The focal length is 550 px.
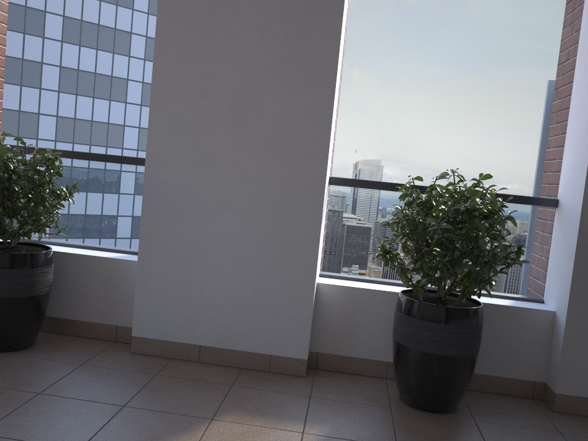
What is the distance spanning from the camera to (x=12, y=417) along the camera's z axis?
224cm

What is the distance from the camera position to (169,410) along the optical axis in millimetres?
2446

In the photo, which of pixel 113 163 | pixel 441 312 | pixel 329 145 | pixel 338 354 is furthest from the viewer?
pixel 113 163

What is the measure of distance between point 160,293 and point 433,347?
1.49m

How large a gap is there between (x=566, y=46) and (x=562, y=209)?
99cm

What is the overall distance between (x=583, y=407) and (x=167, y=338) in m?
2.24

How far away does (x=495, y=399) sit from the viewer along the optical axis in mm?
2970

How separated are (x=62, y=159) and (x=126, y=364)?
1372 mm

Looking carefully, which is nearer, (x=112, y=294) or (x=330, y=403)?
(x=330, y=403)

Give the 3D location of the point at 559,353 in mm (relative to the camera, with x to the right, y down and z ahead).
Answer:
(1381, 689, 2871)

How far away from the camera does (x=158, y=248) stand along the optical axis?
305 cm

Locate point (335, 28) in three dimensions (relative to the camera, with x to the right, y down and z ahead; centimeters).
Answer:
(22, -100, 286)

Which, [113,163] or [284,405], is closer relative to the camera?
[284,405]

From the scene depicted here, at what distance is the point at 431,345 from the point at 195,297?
4.20ft

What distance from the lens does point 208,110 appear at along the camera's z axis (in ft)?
9.73

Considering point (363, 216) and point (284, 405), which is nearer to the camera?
point (284, 405)

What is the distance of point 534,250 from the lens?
317 centimetres

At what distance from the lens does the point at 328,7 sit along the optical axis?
2857mm

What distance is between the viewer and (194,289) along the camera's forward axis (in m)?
3.04

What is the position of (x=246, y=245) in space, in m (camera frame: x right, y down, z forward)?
(-0.26, 0.14, 3.00)

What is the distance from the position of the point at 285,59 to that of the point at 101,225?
1553 mm

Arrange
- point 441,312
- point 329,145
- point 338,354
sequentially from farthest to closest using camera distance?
1. point 338,354
2. point 329,145
3. point 441,312

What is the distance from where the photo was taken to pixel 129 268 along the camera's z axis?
10.6 feet
